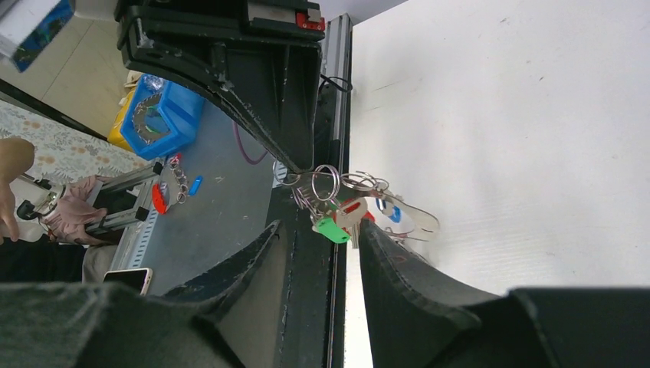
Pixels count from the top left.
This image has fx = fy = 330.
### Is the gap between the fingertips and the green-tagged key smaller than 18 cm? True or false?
True.

